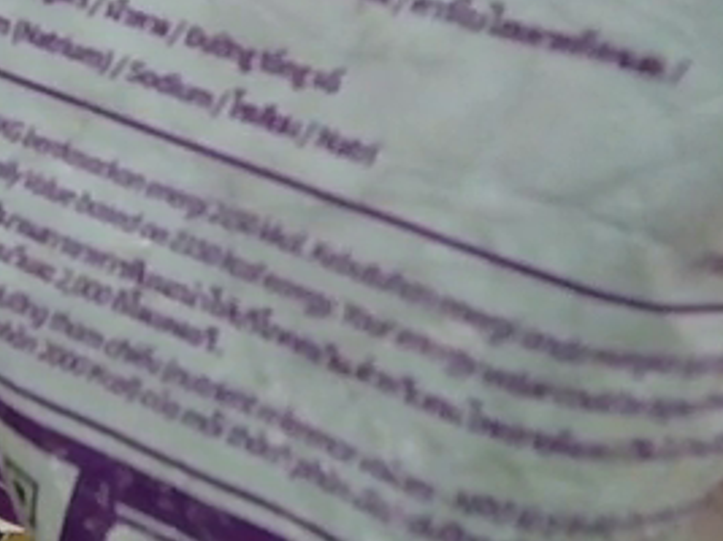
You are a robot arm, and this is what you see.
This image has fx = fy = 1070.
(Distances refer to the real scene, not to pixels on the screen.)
Q: Between pixel (98, 536) and pixel (220, 369), what's the distance? Tell me briefly.
A: About 12 mm, straight-line.
Q: Could you check which is nearer to the camera, pixel (716, 531) or pixel (98, 536)? Tell me briefly.
A: Pixel (98, 536), by the look of it.
Q: Estimate the real-world distance between pixel (212, 398) and pixel (716, 531). Tell me briefly.
A: approx 337 mm
Q: Pixel (220, 369) — depth? Tell me briefly.
A: Estimated at 54 mm.
Q: Say the depth of pixel (393, 431). Tell me briefly.
A: Maybe 52 mm.
